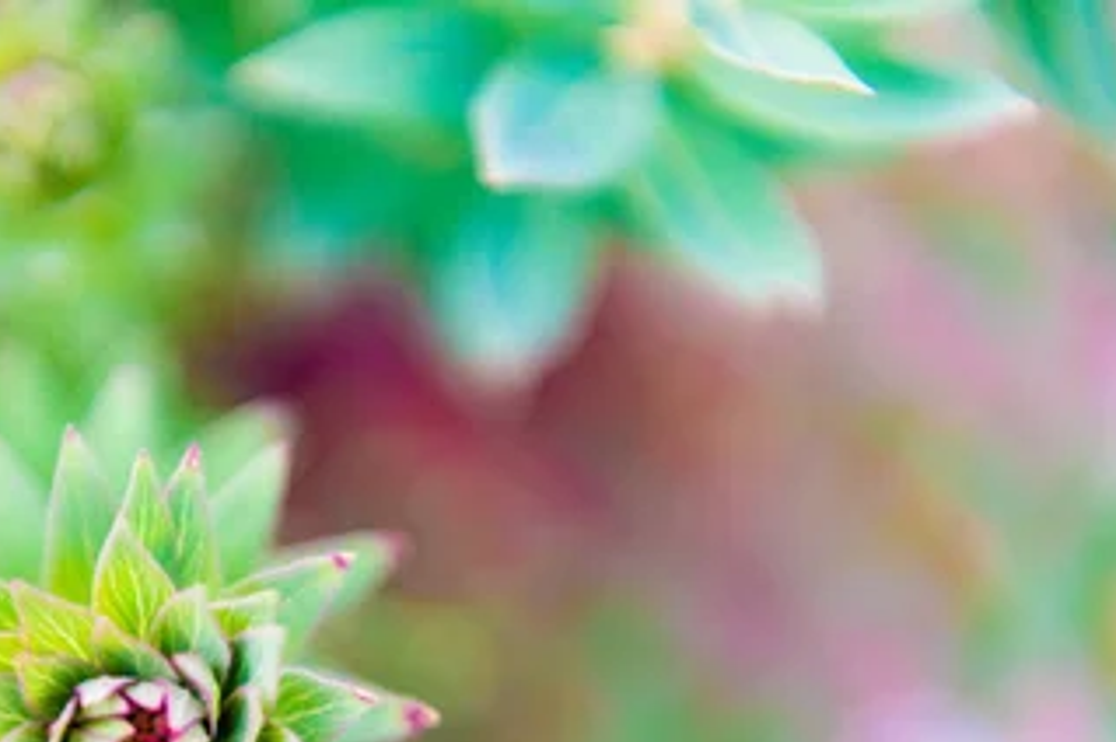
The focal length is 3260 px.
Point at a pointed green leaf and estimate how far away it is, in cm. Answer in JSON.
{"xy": [558, 124], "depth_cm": 21.6}
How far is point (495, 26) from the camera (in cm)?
22.9
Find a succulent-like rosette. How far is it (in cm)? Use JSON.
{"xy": [138, 715], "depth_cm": 19.2}
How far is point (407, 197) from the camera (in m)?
0.264
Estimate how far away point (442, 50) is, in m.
0.228
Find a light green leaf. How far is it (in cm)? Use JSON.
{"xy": [725, 218], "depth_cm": 22.3}
